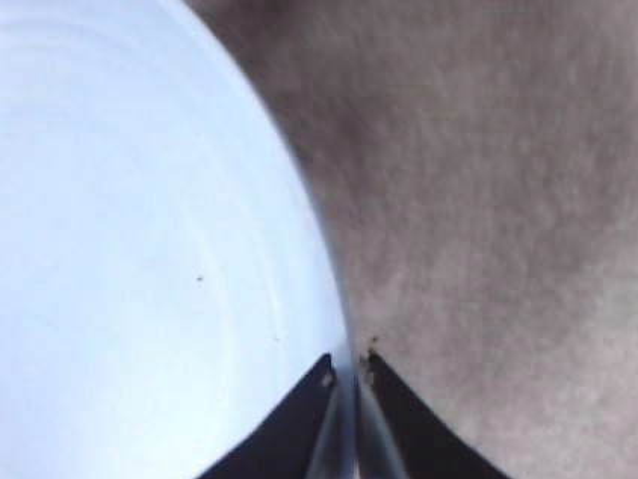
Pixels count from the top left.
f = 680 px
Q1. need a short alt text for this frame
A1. Gripper tips at the rim of a pale round dish

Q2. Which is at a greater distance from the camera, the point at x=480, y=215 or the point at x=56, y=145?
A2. the point at x=480, y=215

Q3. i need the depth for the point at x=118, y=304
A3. approx. 18.1 cm

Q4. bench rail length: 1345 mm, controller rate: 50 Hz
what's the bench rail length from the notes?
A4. The bench rail is 1345 mm long.

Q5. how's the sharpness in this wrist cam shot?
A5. Soft and blurry

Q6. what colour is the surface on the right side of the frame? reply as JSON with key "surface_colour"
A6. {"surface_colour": "grey-brown"}

